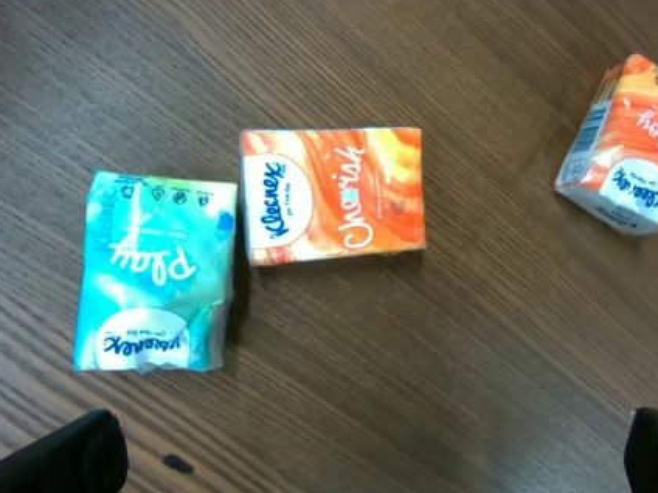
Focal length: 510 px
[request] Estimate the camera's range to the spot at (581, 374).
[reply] The depth is 9.8 inches.
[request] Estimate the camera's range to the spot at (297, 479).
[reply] The depth is 8.8 inches.
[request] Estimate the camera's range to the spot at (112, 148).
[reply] The depth is 8.4 inches.
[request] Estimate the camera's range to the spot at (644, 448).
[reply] The depth is 3.3 inches.
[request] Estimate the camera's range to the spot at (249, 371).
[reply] The depth is 8.7 inches.
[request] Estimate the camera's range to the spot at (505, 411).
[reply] The depth is 9.5 inches.
